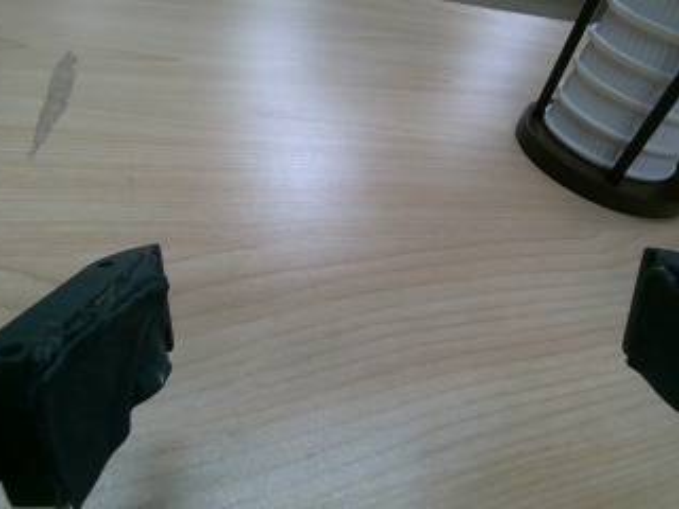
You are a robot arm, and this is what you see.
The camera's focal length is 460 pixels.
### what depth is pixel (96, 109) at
8.0 in

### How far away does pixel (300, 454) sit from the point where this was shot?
4.6 in

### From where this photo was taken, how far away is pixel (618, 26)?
8.5 in

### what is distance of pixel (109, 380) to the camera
2.7 in

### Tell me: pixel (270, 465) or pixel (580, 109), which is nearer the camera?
Pixel (270, 465)

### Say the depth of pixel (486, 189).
8.8 in

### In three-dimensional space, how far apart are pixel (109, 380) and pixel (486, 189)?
7.7 in

